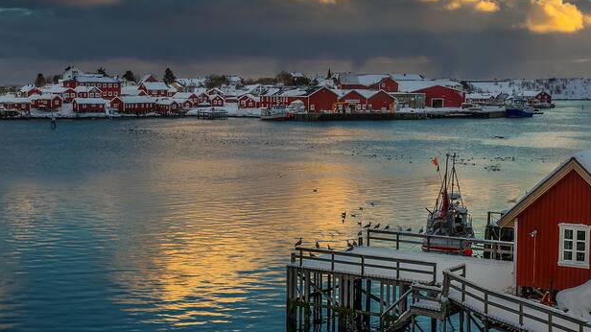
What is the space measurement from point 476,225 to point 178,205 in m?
22.8

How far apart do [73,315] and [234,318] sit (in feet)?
22.1

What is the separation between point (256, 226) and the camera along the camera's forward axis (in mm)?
50211

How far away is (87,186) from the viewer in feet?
229

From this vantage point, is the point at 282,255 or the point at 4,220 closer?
the point at 282,255

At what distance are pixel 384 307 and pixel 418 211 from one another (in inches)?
1094

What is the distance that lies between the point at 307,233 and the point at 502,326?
2449cm

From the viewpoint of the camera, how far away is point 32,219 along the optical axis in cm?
5194

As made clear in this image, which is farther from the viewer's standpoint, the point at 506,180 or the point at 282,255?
the point at 506,180

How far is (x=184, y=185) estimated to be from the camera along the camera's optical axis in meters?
71.4

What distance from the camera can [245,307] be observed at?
107 feet

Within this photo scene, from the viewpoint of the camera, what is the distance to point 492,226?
121 ft

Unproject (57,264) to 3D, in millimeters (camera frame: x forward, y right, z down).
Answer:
(38932, -12648, 5227)

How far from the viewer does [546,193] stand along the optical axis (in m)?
26.3

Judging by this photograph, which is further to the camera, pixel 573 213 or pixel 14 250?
pixel 14 250

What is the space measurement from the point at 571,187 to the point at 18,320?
2163cm

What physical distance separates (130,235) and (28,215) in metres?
11.3

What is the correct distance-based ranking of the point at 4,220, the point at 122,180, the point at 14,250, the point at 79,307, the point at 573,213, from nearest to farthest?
the point at 573,213
the point at 79,307
the point at 14,250
the point at 4,220
the point at 122,180

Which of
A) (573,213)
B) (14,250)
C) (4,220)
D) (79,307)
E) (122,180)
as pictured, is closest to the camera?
(573,213)

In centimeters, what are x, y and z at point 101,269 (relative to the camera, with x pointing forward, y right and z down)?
(3824, -1008, 536)

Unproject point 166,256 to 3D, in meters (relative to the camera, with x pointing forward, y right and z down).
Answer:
(41.17, -7.18, 5.04)

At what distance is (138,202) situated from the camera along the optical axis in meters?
60.6

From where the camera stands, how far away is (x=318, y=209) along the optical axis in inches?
2276
